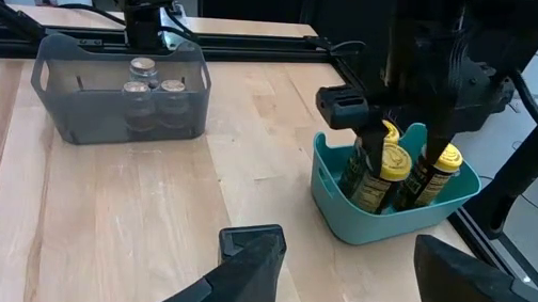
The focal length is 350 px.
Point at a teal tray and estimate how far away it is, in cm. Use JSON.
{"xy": [360, 227], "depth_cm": 39.4}
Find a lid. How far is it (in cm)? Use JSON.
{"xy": [395, 169], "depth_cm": 37.1}
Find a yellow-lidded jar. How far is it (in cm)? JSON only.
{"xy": [374, 191], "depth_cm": 39.8}
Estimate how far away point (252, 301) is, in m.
0.07
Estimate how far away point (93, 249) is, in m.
0.35
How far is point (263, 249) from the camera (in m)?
0.09
